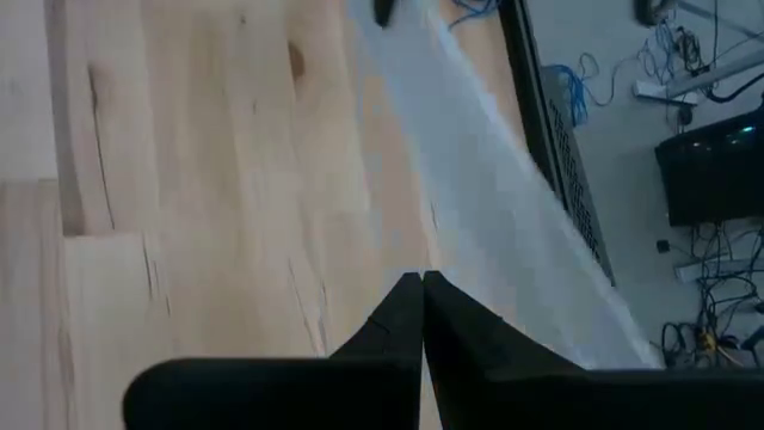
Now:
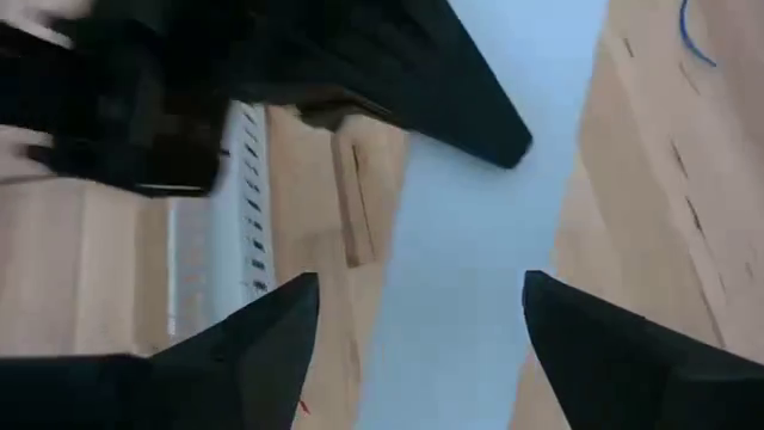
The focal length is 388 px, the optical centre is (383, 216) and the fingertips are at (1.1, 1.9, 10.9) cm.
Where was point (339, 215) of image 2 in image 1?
[55, 158]
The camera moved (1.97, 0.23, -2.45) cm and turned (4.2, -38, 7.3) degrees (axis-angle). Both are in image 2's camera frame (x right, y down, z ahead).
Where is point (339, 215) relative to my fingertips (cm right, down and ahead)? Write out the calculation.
Match in image 1: (55, 158)
Lens distortion: small, but the shift is too small to rely on once the turn is undone
Depth by eye ≈ 28.5 cm
Right of the camera = (x − centre x) × depth ÷ focal length = (339 − 383) × 28.5 ÷ 388 = -3.2 cm
Down from the camera = (y − centre y) × depth ÷ focal length = (215 − 216) × 28.5 ÷ 388 = -0.1 cm
From the fingertips = (right, down, depth) − fingertips = (-3.2, -0.1, 28.5) − (1.1, 1.9, 10.9) = (-4.3, -2.0, 17.6) cm
Is that point where the fingertips would close? no
